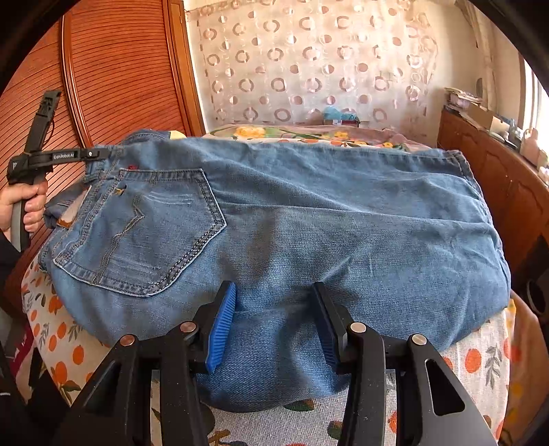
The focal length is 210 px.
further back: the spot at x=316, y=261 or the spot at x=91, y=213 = the spot at x=91, y=213
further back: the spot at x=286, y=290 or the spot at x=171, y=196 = the spot at x=171, y=196
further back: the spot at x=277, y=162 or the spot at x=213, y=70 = the spot at x=213, y=70
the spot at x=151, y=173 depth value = 23 centimeters
